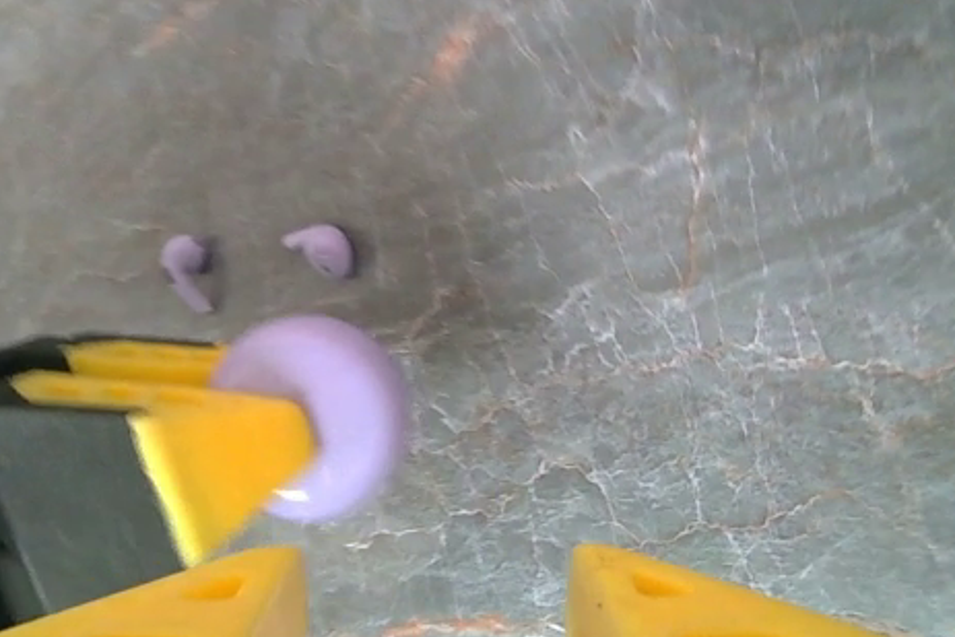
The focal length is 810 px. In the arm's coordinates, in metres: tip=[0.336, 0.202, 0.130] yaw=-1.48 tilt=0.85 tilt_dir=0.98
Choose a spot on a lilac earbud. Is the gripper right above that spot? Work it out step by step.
Lilac earbud: at (188, 271)
Where the gripper would land: (780, 450)
Gap right in the image ≈ -0.223 m
Gap up in the image ≈ 0.047 m
Image right, in the arm's axes = (cos(yaw), sin(yaw)) = (cos(-1.48), sin(-1.48)) = (0.091, -0.996)
Image up, in the arm's axes = (-sin(yaw), cos(yaw)) = (0.996, 0.091)
Move = gap right · image right + gap up · image up = -0.223 · (0.091, -0.996) + 0.047 · (0.996, 0.091) = (0.027, 0.226) m
Goal = tip + move = (0.336, 0.202) + (0.027, 0.226) = (0.363, 0.428) m
Distance to move = √(0.027² + 0.226²) = 0.228 m
Lined up (within 0.02 m)? 0.228 ≥ 0.02, so no
